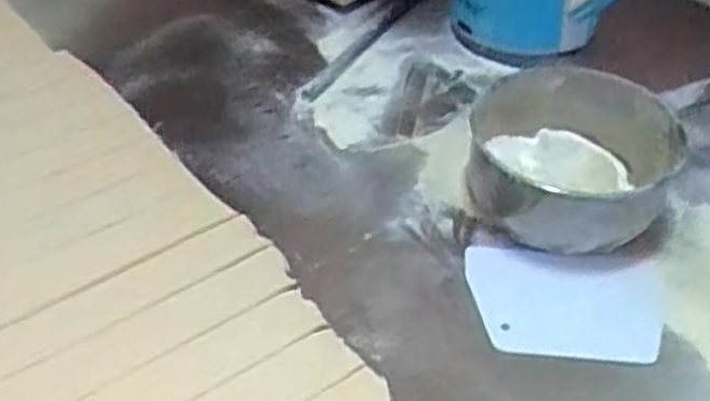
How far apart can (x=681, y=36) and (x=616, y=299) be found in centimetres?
54.0

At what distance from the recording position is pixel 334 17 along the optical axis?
3.111 feet

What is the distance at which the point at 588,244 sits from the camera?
0.634 metres

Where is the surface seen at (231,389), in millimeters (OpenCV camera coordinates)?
(-84, 129, 554)

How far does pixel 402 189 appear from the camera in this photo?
71.5 centimetres

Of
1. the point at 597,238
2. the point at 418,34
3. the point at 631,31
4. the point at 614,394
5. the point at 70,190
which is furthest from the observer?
the point at 631,31

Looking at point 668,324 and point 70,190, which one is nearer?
point 668,324

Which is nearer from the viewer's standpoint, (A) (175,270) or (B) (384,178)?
(A) (175,270)

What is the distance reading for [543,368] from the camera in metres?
0.582

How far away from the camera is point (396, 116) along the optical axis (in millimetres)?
797

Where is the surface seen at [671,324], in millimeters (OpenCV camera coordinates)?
(233, 91, 604)

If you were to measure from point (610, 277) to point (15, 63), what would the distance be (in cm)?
60.3

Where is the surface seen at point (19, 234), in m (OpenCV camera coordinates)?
(-0.277, 0.028, 0.667)

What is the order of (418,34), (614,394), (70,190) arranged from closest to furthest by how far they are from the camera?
1. (614,394)
2. (70,190)
3. (418,34)

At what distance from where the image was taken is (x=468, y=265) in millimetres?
653

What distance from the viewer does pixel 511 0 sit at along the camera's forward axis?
34.51 inches

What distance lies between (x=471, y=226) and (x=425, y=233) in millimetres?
42

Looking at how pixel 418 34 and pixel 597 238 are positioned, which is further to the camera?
pixel 418 34

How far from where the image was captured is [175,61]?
838 mm

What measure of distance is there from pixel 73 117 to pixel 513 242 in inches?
16.75

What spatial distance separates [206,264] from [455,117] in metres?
0.299

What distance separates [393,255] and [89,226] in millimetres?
249

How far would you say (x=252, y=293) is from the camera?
617 millimetres
